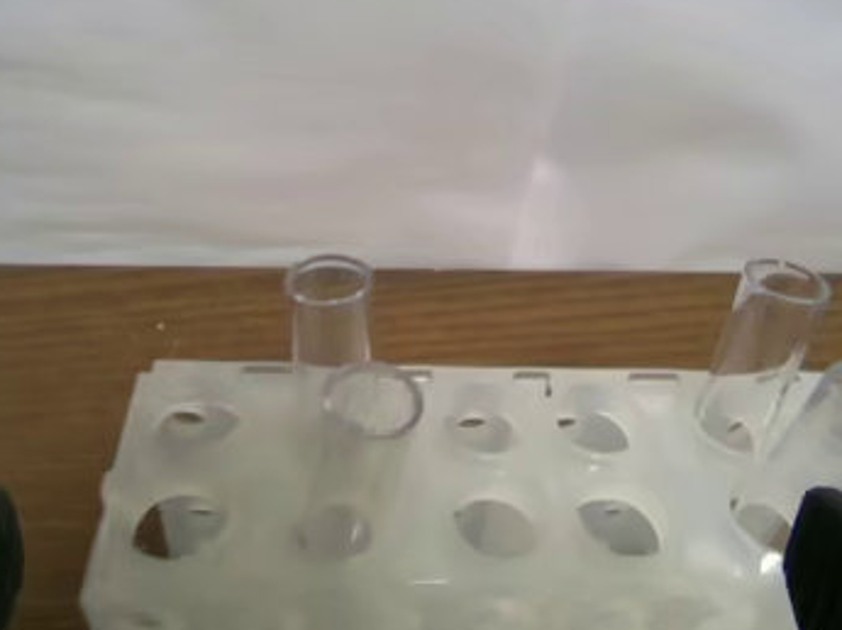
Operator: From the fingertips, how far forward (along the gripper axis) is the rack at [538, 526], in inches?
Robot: 2.1 inches
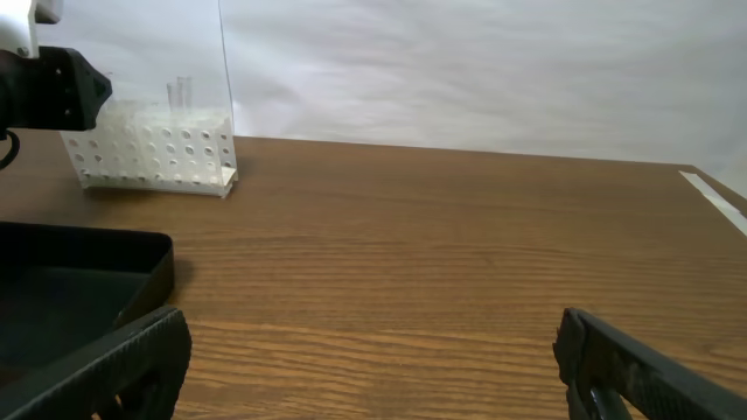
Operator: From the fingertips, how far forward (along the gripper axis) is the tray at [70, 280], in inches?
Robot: 7.3 inches
